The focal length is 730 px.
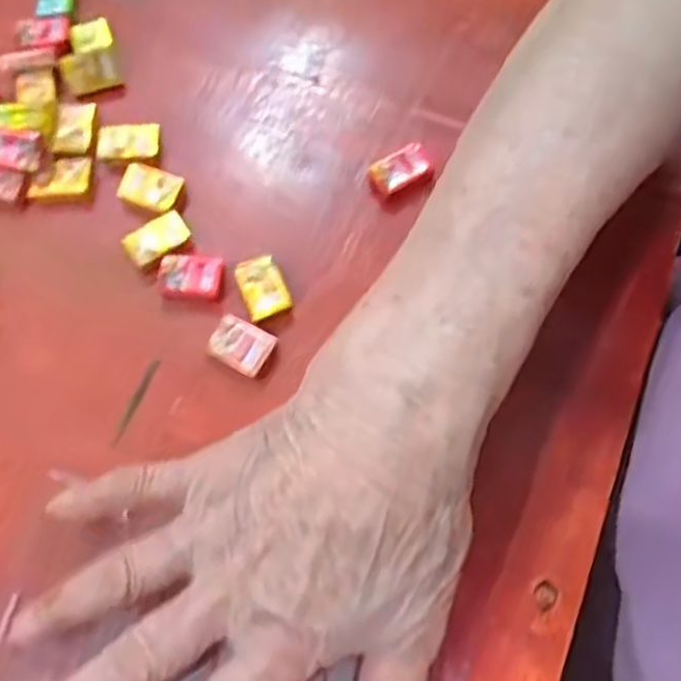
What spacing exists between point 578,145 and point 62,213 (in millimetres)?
211

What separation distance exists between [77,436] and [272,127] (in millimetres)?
164

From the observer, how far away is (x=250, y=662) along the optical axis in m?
0.227

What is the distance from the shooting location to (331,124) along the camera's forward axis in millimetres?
333

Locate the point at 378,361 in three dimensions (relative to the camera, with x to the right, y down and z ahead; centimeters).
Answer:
(1.1, 0.6, 21.7)

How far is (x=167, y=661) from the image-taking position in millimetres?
231

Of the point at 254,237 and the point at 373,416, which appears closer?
the point at 373,416

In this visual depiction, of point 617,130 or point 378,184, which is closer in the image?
point 617,130

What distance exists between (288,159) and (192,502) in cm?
16.3

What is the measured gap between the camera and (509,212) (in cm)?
22.5

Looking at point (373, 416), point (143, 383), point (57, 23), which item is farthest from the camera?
point (57, 23)

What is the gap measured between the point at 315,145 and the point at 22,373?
159mm

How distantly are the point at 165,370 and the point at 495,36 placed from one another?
0.710 ft

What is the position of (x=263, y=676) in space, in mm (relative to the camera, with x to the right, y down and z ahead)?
(-24, 105, 227)

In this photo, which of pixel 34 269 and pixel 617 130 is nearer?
pixel 617 130

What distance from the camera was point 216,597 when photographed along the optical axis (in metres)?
0.225

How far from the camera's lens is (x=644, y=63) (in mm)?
222

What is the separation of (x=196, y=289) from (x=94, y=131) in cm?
9.0

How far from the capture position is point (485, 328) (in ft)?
0.707

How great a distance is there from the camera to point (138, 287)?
301 mm

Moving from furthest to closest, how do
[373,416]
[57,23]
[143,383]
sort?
[57,23] > [143,383] > [373,416]

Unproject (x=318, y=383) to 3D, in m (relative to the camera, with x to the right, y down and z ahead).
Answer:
(-0.007, 0.013, 0.223)

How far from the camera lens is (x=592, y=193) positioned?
8.96 inches
